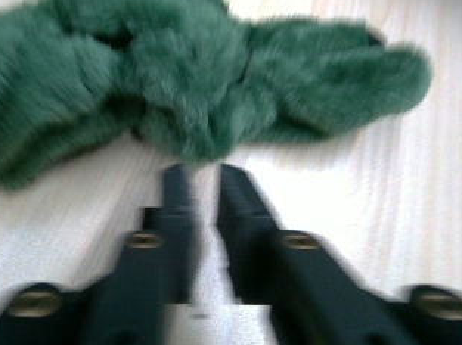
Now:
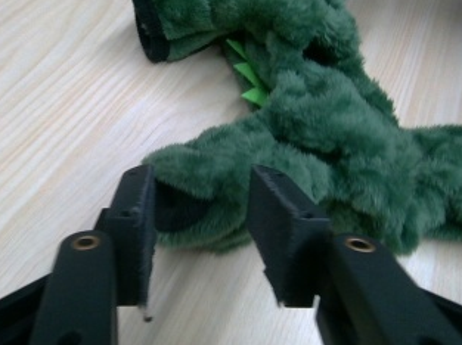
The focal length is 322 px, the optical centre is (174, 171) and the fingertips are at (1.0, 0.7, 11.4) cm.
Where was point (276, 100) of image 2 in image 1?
out of view
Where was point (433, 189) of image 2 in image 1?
[262, 81]
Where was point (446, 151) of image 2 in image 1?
[280, 39]
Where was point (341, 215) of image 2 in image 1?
[150, 119]
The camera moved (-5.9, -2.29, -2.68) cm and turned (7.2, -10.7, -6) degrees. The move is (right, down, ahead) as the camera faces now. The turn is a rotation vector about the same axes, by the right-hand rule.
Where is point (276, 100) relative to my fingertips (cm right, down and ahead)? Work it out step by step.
Match in image 1: out of view, so can't triangulate
Depth by eye ≈ 14.2 cm
Right of the camera = (x - centre x) · depth / focal length = (276 - 174) · 14.2 / 322 = 4.5 cm
Down from the camera = (y - centre y) · depth / focal length = (100 - 171) · 14.2 / 322 = -3.1 cm
From the fingertips = (right, down, depth) - fingertips = (4.5, -3.1, 14.2) - (1.0, 0.7, 11.4) = (3.5, -3.8, 2.8) cm
Would closing now pinch that exact spot? no
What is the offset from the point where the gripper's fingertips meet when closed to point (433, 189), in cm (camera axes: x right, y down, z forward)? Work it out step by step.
Match in image 1: (262, 81)
Lens distortion: small
Corrected for the turn = (262, 81) rotated by (-7.2, 10.7, 6) degrees = (335, 132)
Shift in x = 335 - 433 = -98 px
Pixels from centre = 335 - 174 = 161 px
Depth = (focal length · move right - pixels from centre · move ahead) / shift = (322 · (-5.9) - 161 · (-2.68)) / (-98) = (-1899.8 - (-431.48)) / (-98) = -1468.32 / (-98) = 15.0 cm
Right of the camera = (x - centre x) · depth / focal length = (433 - 174) · 15.0 / 322 = 12.1 cm
Down from the camera = (y - centre y) · depth / focal length = (189 - 171) · 15.0 / 322 = 0.8 cm
From the fingertips = (right, down, depth) - fingertips = (12.1, 0.8, 15.0) - (1.0, 0.7, 11.4) = (11.1, 0.1, 3.6) cm
Would closing now pinch that exact spot? no
